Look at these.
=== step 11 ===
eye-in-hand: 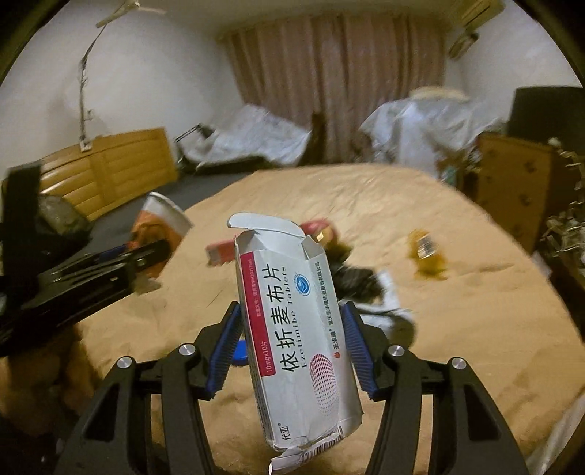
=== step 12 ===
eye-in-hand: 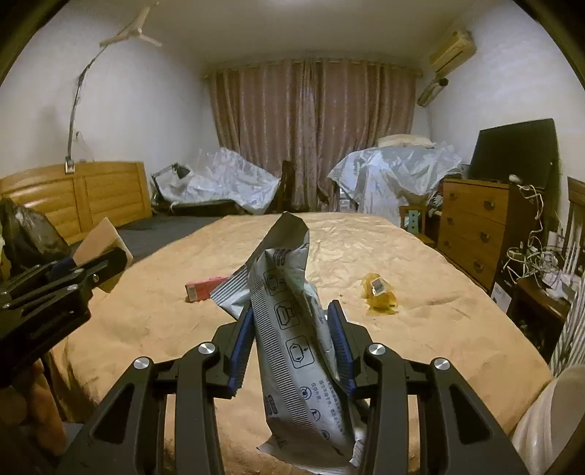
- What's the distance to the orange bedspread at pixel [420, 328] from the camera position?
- 32.5 centimeters
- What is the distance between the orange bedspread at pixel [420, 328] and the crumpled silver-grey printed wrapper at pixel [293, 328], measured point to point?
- 33.7 centimeters
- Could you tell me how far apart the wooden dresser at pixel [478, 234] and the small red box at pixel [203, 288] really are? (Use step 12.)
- 148.0 centimeters
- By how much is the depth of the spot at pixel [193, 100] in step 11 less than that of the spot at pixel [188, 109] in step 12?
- 31.0 centimeters
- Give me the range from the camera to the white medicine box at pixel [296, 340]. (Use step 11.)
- 9.8 centimeters
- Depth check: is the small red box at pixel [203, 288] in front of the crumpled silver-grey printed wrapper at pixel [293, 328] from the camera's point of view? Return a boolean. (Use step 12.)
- False
